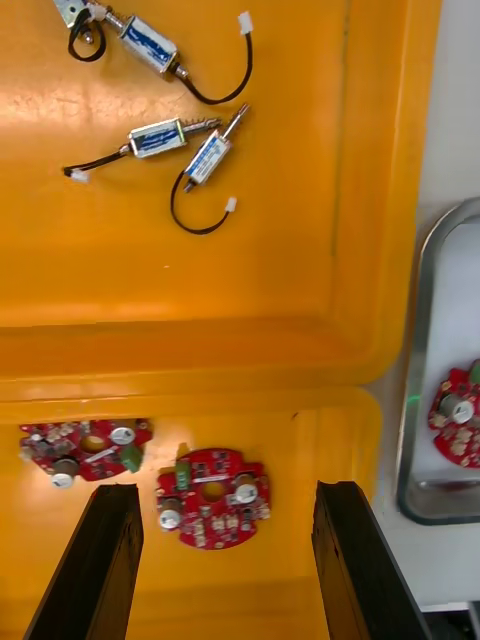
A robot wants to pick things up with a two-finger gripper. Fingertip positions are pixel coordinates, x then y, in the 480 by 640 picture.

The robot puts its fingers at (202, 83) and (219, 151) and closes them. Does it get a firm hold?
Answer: No

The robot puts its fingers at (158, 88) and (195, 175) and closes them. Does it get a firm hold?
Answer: No

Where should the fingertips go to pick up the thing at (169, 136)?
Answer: [[142, 102], [165, 178]]

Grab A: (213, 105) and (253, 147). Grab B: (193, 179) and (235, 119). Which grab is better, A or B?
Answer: A

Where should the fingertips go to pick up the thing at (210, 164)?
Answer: [[167, 207], [265, 88]]

